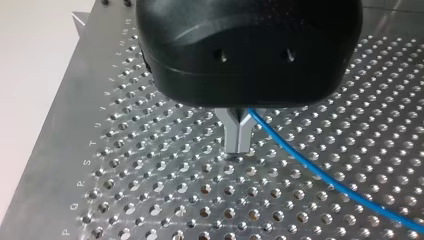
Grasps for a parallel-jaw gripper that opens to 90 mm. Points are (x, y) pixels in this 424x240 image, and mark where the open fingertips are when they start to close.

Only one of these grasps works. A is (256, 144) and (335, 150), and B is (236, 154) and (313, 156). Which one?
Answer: B

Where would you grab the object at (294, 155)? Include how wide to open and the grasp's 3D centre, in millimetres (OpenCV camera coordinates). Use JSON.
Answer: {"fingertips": [[258, 144], [345, 151]], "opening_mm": 68, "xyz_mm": [67, 15, 238]}

